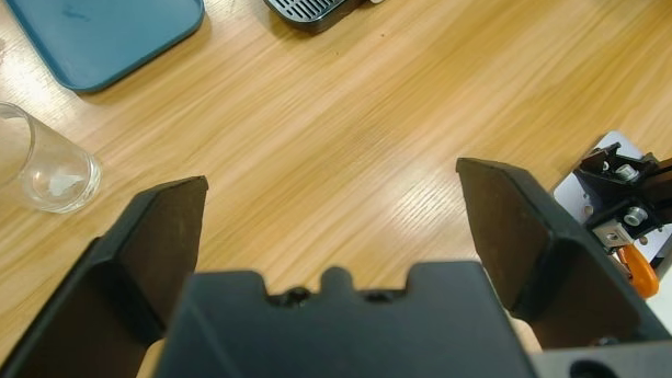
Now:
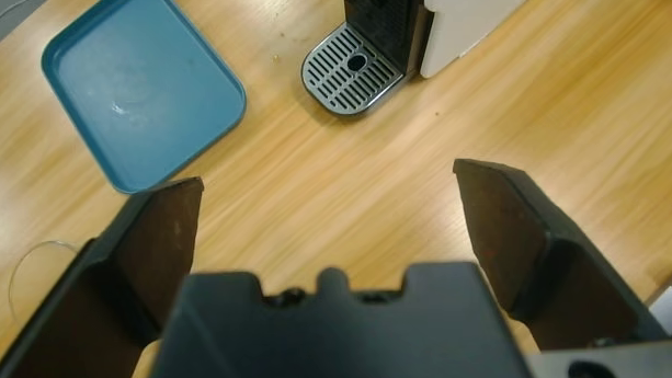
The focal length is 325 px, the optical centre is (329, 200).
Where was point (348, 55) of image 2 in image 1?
out of view
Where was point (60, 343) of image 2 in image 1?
on the gripper
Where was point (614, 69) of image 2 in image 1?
[523, 10]
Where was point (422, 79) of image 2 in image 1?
[370, 4]
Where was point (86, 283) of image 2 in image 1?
on the gripper
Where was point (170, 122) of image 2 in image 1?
[124, 27]
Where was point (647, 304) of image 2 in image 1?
[553, 189]
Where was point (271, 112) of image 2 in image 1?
[229, 24]
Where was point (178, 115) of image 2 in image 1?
[132, 21]
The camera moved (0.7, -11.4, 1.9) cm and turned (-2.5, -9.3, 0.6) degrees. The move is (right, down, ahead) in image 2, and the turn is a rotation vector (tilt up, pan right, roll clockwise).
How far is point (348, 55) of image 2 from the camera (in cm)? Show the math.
Match in image 1: out of view, so can't triangulate
Estimated depth ≈ 31.4 cm
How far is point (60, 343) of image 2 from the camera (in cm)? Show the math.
Match in image 1: it moves with the camera, so can't triangulate
Estimated depth ≈ 6.2 cm
